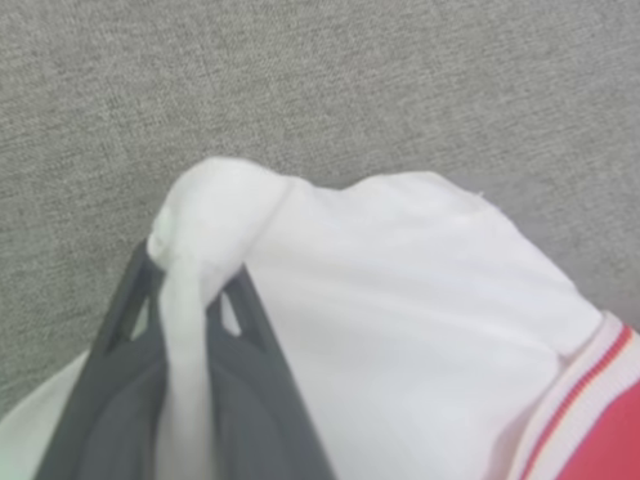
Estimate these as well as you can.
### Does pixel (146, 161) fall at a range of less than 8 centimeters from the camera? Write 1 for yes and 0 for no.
0

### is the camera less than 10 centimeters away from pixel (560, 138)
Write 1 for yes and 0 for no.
0

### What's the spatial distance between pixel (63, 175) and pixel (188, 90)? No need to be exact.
4 centimeters.

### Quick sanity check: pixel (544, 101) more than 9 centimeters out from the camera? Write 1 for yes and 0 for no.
1

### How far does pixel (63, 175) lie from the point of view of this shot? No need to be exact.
15 centimeters.

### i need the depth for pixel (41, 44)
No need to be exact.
15 centimeters.

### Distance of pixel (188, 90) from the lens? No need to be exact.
16 centimeters.

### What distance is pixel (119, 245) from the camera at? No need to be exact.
15 centimeters.

